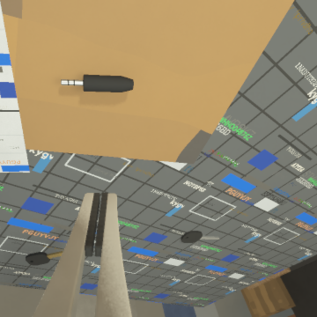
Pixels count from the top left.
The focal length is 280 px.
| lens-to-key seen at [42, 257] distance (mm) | 310 |
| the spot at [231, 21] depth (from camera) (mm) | 170 |
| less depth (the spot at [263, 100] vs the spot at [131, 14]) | spot at [131, 14] |
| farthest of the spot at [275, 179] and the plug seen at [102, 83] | spot at [275, 179] |
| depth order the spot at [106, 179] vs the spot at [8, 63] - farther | spot at [106, 179] |
